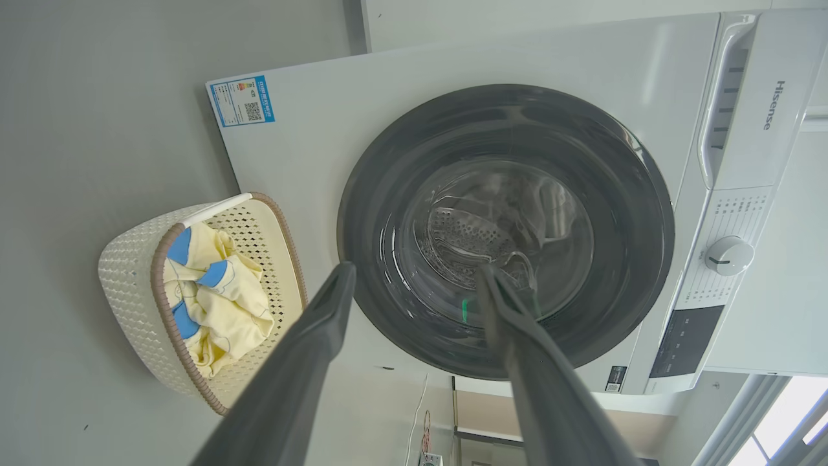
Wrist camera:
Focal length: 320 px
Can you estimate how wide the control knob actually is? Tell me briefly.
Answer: Approximately 59 mm.
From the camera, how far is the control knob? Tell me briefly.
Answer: Around 440 mm.
